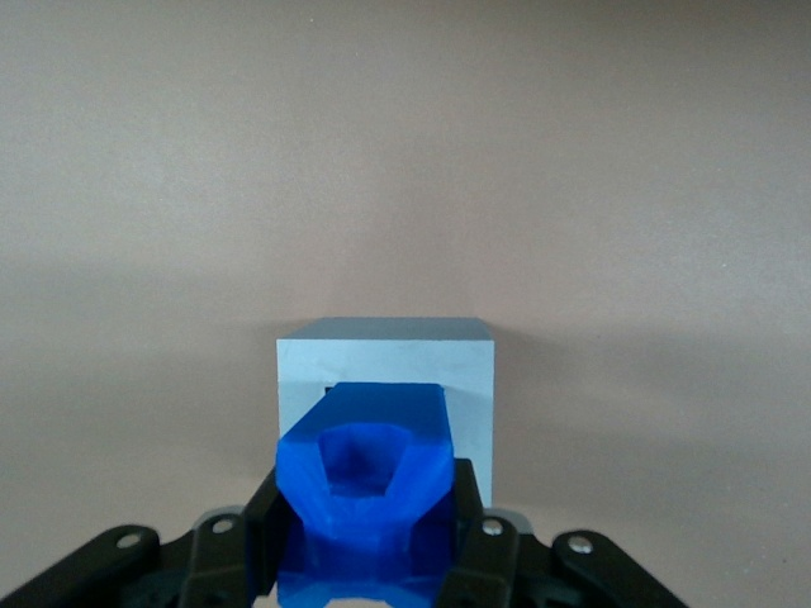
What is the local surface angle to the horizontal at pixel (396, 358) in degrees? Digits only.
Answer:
2
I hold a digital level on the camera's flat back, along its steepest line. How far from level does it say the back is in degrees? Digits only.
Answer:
6
